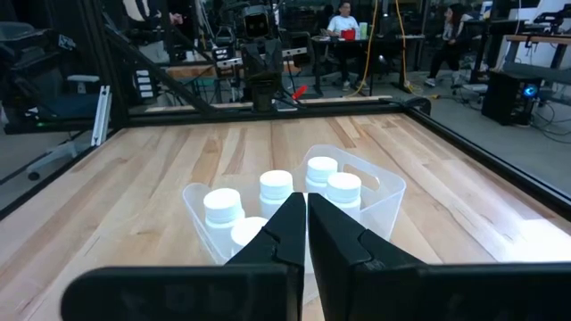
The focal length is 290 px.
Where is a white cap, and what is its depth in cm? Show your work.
Location: (277, 179)
Edges: (260, 185), (292, 185)
Span in pixels = 292 − 260 = 32 px
Physical span ≈ 3.4 cm
Distance = focal length × physical span ÷ span in pixels = 290 × 3.4 ÷ 32 = 30.8 cm
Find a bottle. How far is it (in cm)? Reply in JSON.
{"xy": [322, 165], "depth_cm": 33.4}
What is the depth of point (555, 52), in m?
3.206
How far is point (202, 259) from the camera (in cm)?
31.7
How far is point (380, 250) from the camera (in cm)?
6.5
